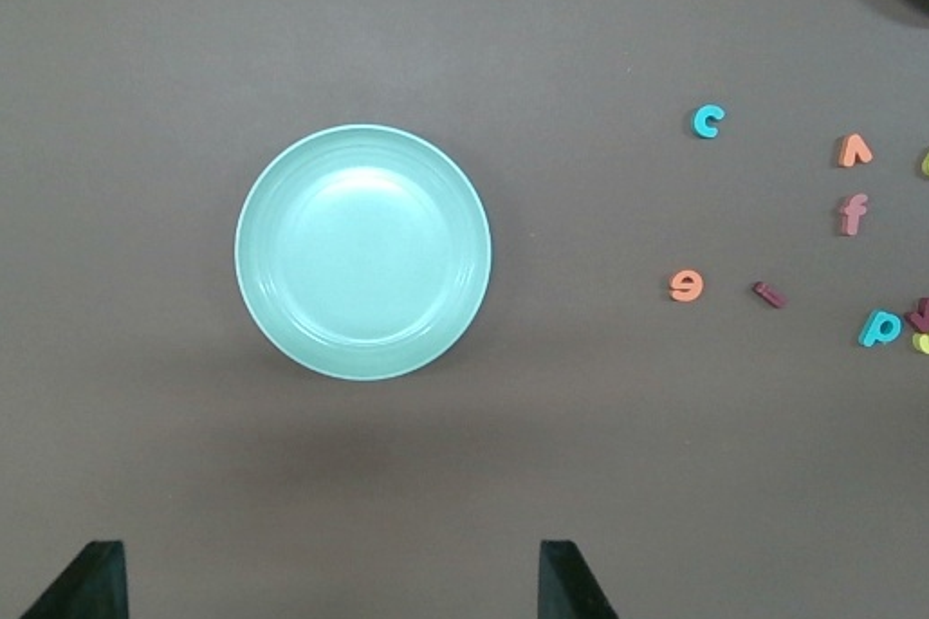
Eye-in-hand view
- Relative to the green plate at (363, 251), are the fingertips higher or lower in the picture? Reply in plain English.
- In the picture, the fingertips appear lower than the green plate at (363, 251).
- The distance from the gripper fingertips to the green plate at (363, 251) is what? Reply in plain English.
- Measured at the fingertips, my distance to the green plate is 40.3cm.
